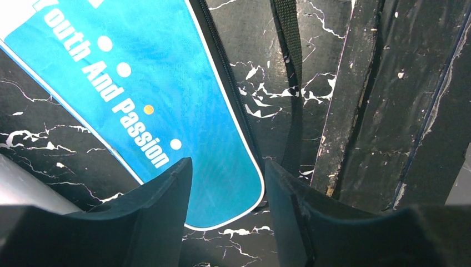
Is the bag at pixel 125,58 left or right of the gripper, and by how much? I need it in cm. Roughly is fine. Spell it out.
left nine centimetres
Left or right: which way must the jaws travel to line up with the strap at pixel 281,15?
right
After a 7.2 centimetres push forward along its pointing axis, is the end effector still shy of the strap at pixel 281,15? Answer yes or no.
yes
